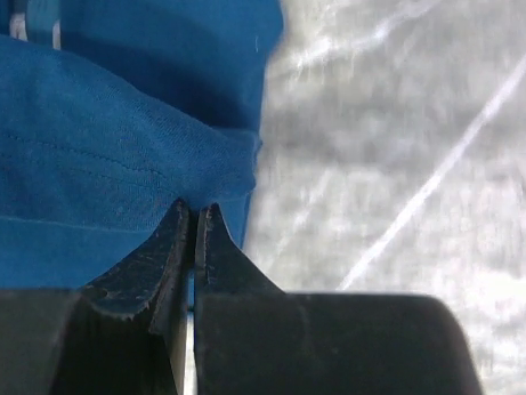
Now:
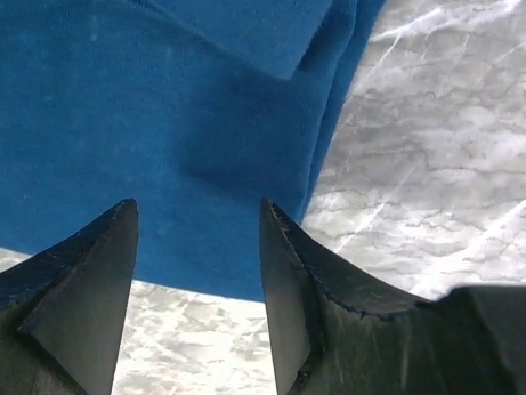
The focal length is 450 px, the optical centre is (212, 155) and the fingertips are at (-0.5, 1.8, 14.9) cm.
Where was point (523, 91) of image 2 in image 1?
[404, 104]
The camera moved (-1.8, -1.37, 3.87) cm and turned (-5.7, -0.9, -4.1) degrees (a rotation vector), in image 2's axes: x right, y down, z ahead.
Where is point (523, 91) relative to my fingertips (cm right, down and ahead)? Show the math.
Same point in image 1: (404, 104)
Lens distortion: small
Without the rotation = (404, 104) rotated by (5.7, 0.9, 4.1) degrees = (420, 72)
Parallax in x = 420 - 523 = -103 px
Pixels from centre = 420 - 212 = 208 px
Depth = (focal length * move right - pixels from centre * move ahead) / parallax = (450 * (-1.8) - 208 * 3.87) / (-103) = (-810 - 804.96) / (-103) = -1614.96 / (-103) = 15.7 cm
Right of the camera ~ 11.0 cm
Down from the camera ~ -2.2 cm
From the fingertips = (right, down, depth) - fingertips = (11.0, -2.2, 15.7) - (-0.5, 1.8, 14.9) = (11.5, -4.0, 0.8) cm
Would closing now pinch that exact spot? no
